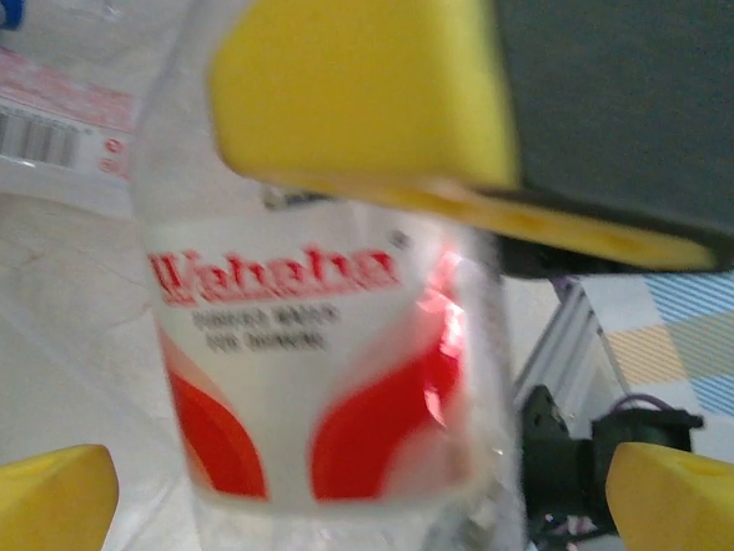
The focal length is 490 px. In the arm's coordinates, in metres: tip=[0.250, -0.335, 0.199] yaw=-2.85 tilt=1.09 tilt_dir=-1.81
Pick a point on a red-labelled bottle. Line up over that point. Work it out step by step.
Red-labelled bottle: pixel (321, 361)
Going straight down, the gripper lands at: (361, 472)
Gap right in the image ≈ -0.019 m
Gap up in the image ≈ 0.015 m
Image right, in the arm's axes = (cos(yaw), sin(yaw)) = (cos(-2.85), sin(-2.85)) = (-0.958, -0.287)
Image up, in the arm's axes = (-sin(yaw), cos(yaw)) = (0.287, -0.958)
Move = gap right × image right + gap up × image up = -0.019 × (-0.958, -0.287) + 0.015 × (0.287, -0.958) = (0.023, -0.009) m
New position = tip + move = (0.250, -0.335) + (0.023, -0.009) = (0.273, -0.344) m
Distance to move = √(0.023² + (-0.009)²) = 0.025 m
Lined up already (within 0.02 m)? 0.025 ≥ 0.02, so no
